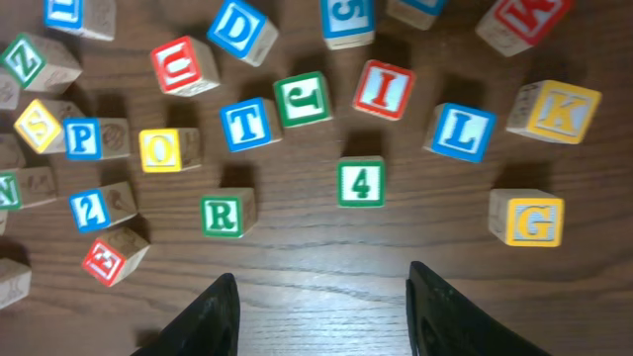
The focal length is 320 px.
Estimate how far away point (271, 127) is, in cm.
21.3
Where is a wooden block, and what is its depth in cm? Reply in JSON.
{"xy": [526, 213], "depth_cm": 19.1}
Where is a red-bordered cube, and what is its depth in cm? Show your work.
Location: (386, 85)
Endpoints: (376, 115), (392, 65)
Apparent size = sqrt((392 - 376)^2 + (115 - 65)^2) = 52 px
Actual size ≈ 3.1 cm
Distance from the camera = focal length * actual size / apparent size = 320 * 3.1 / 52 = 19.1 cm
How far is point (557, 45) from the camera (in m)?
0.202
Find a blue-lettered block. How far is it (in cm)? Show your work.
Location: (460, 133)
Endpoints: (432, 124), (488, 139)
Apparent size = sqrt((488 - 432)^2 + (139 - 124)^2) = 58 px
Actual size ≈ 3.3 cm
Distance from the camera = focal length * actual size / apparent size = 320 * 3.3 / 58 = 18.2 cm
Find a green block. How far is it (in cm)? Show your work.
Location: (302, 89)
Endpoints: (278, 105), (326, 94)
Apparent size = sqrt((326 - 278)^2 + (105 - 94)^2) = 49 px
Actual size ≈ 3.2 cm
Distance from the camera = focal length * actual size / apparent size = 320 * 3.2 / 49 = 20.9 cm
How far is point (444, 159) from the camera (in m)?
0.223
